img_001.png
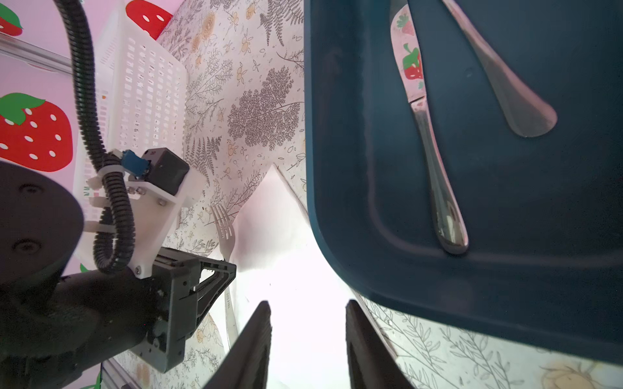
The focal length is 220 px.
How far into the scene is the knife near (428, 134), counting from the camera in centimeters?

14.7 centimetres.

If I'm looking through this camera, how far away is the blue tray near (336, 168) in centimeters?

14.4 centimetres.

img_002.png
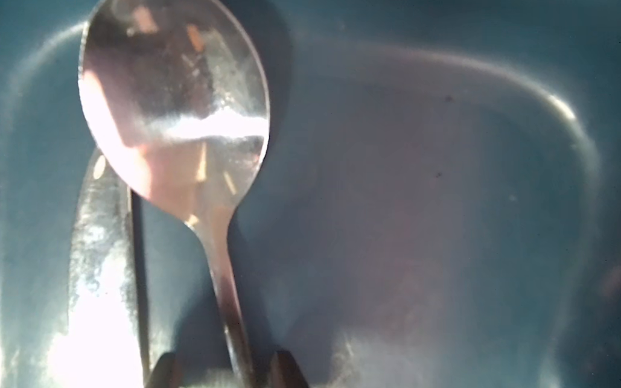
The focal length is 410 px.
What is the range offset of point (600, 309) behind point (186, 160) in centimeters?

2.2 centimetres.

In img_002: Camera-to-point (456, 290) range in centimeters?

10.0 centimetres.

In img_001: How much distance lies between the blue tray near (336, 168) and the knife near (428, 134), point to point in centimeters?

6.6 centimetres.

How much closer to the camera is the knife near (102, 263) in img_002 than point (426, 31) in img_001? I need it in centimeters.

6.8 centimetres.

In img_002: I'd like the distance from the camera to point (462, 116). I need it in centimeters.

8.8 centimetres.

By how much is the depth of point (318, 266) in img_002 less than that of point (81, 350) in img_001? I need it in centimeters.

3.0 centimetres.

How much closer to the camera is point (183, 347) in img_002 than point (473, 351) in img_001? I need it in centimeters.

3.4 centimetres.

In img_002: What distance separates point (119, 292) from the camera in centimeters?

8.8 centimetres.

